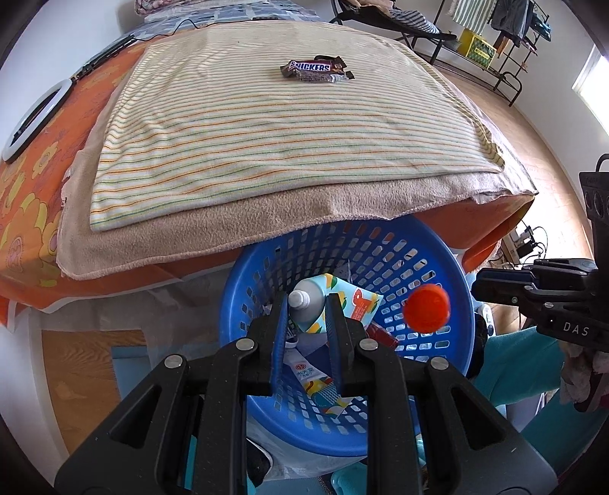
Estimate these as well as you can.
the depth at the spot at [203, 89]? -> 0.201 m
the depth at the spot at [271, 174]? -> 0.157 m
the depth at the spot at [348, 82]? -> 0.243 m
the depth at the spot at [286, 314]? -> 0.108 m
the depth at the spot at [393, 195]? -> 0.180 m
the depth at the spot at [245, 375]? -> 0.066 m
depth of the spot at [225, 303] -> 0.178 m
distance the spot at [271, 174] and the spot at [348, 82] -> 0.191 m
